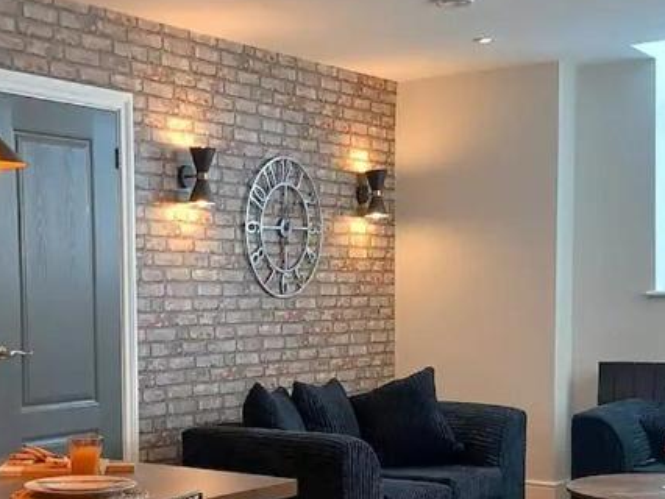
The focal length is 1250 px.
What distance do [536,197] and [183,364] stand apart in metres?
2.32

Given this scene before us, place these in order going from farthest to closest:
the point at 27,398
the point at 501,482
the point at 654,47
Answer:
the point at 654,47, the point at 501,482, the point at 27,398

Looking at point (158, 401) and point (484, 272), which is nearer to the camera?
point (158, 401)

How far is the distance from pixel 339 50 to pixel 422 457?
2.10 meters

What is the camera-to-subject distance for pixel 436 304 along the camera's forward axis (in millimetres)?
7273

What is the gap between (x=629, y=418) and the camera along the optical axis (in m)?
5.94

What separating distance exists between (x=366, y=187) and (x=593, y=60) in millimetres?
1382

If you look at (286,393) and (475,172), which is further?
(475,172)

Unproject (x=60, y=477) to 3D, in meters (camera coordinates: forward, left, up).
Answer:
(2.99, 0.67, -0.56)

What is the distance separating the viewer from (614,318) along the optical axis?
7019 millimetres

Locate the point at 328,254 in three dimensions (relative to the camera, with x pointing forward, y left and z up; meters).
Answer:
(6.83, 0.02, -0.03)

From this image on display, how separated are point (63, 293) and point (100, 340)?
0.30 metres

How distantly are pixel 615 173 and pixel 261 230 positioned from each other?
2064mm

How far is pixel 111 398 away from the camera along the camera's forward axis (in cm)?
533

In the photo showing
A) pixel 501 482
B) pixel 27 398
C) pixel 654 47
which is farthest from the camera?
pixel 654 47

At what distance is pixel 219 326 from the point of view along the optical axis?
598 cm

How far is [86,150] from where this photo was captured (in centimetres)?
526

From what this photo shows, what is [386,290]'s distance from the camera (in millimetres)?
7362

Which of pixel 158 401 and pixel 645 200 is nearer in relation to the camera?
pixel 158 401

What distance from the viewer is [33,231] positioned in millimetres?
4978

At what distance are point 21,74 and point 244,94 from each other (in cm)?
151

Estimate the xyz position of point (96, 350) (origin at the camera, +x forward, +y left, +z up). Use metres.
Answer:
(5.25, 1.01, -0.43)

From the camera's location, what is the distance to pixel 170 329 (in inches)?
224
